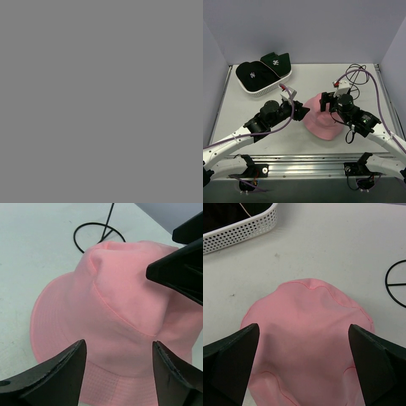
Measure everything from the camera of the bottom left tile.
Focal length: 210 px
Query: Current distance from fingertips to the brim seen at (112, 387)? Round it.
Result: 5 inches from the fingertips.
